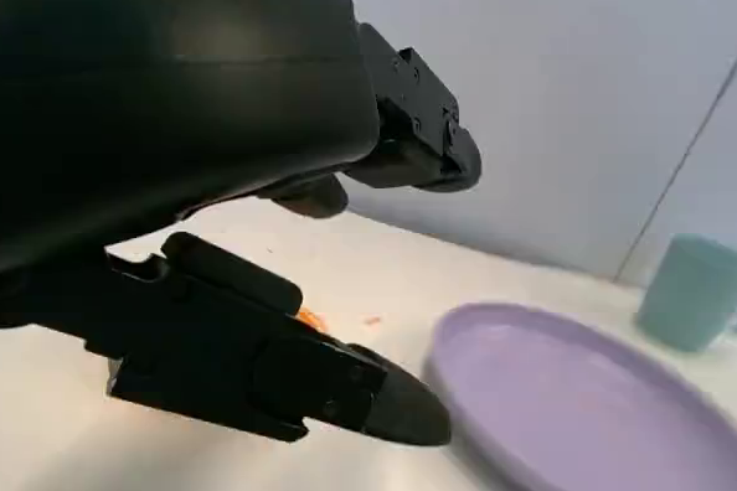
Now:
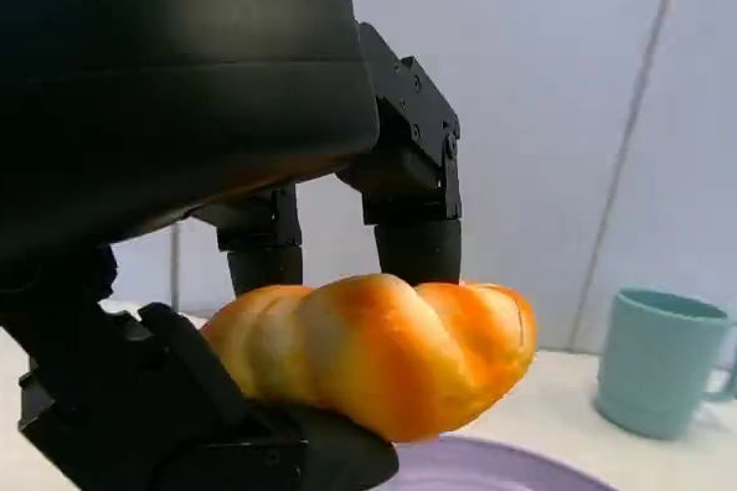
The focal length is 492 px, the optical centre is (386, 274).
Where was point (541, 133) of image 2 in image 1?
[641, 96]
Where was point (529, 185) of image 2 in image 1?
[618, 139]
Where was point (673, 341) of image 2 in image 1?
[711, 280]
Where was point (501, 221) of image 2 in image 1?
[588, 165]
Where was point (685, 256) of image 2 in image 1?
[730, 222]
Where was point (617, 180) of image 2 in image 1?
[692, 148]
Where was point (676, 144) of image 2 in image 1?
out of view
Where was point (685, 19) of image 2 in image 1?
out of view
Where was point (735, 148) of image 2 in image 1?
out of view
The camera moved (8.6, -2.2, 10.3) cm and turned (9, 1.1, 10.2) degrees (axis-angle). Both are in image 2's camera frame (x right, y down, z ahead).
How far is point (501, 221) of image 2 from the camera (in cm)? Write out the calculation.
Same point in image 1: (588, 165)
Lens distortion: small
Without the rotation = (588, 165) rotated by (-9, -1.1, -10.2) degrees = (557, 212)
Shift in x = 557 − 501 = 56 px
Pixels from centre = 557 − 386 = 171 px
Depth = (focal length × move right − pixels from centre × move ahead) ÷ shift = (492 × 8.6 − 171 × 10.3) ÷ 56 = (4231.2 − 1761.3) ÷ 56 = 2469.9 ÷ 56 = 44.1 cm
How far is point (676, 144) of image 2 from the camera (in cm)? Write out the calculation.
Same point in image 1: out of view, so can't triangulate
Estimated depth ≈ 42.4 cm
